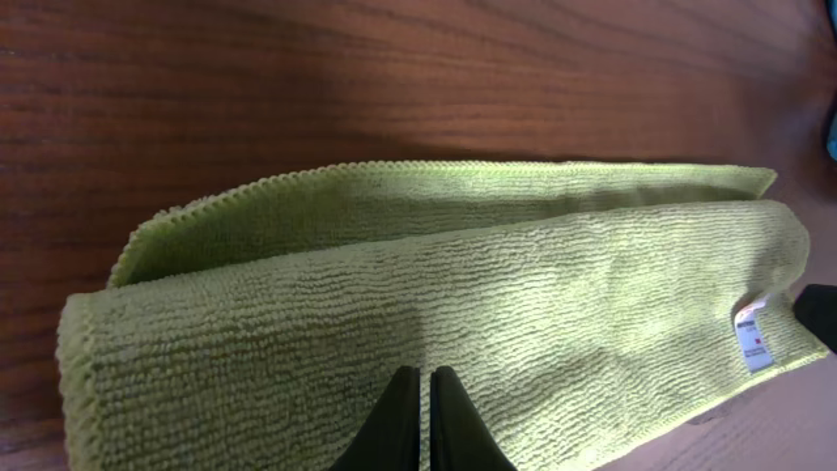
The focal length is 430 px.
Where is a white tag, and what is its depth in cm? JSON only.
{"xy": [751, 340], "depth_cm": 20.4}
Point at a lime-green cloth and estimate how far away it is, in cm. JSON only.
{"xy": [553, 276], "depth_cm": 13.3}
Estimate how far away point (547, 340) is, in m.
0.13
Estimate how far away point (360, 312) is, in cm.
9.5
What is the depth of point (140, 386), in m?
0.07
